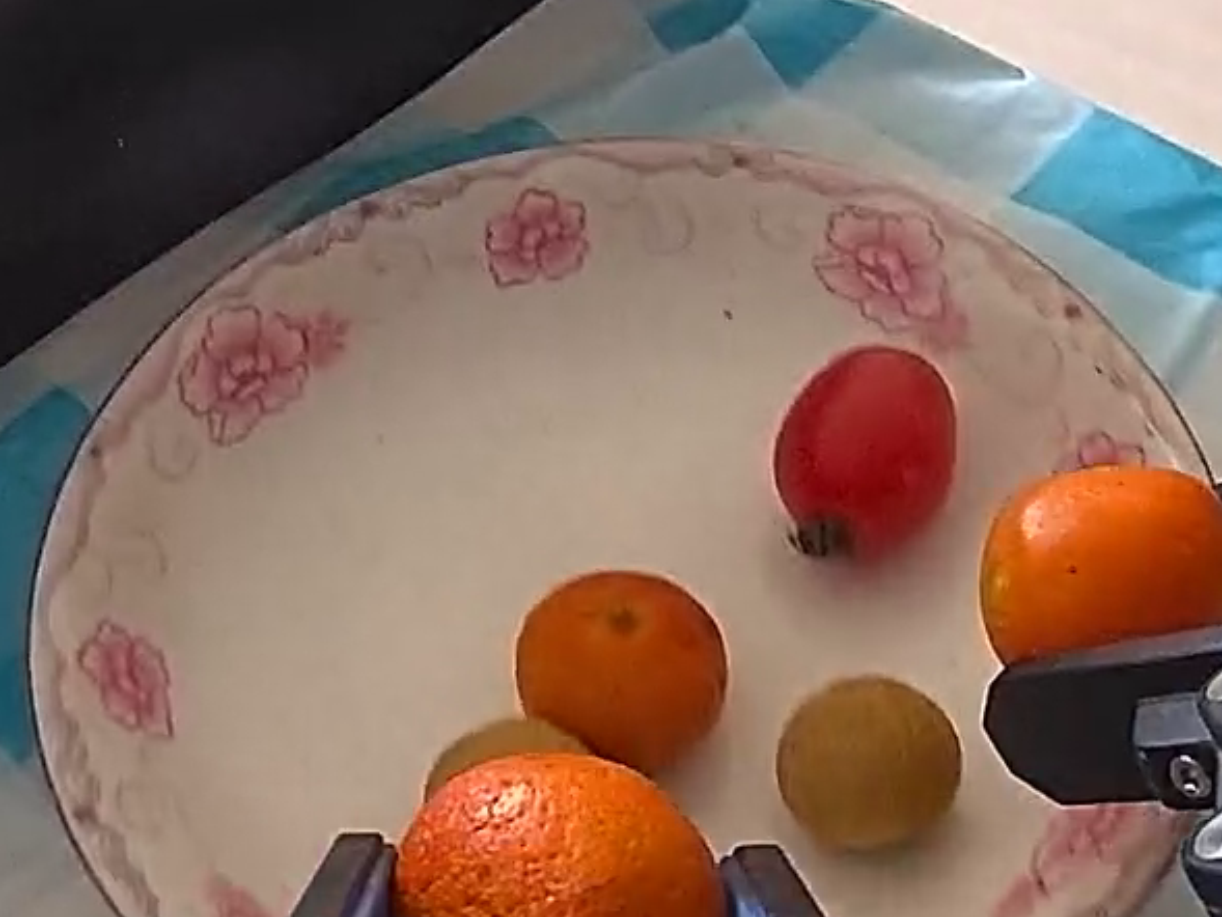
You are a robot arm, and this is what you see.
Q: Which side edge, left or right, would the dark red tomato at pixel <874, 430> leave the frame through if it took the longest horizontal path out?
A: Left.
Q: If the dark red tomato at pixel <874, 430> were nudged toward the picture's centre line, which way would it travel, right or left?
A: Left.
